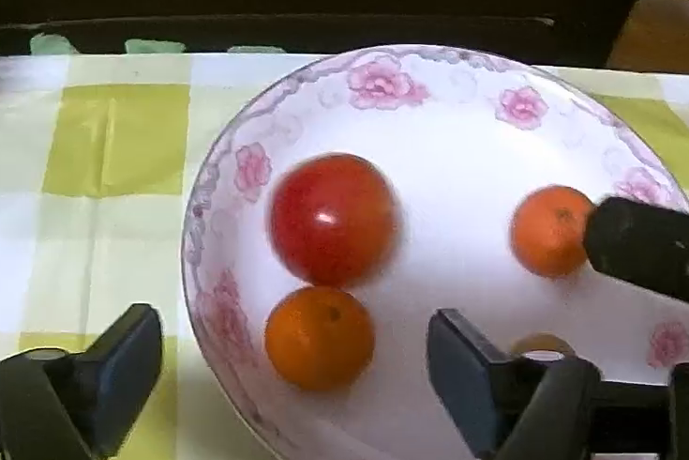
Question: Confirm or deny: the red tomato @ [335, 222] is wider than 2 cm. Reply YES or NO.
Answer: YES

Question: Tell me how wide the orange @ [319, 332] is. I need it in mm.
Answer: 32 mm

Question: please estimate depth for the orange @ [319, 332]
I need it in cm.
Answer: 20.0 cm

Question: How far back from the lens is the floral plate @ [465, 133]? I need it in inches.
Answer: 10.9 in

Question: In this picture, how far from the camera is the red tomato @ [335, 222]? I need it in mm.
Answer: 219 mm

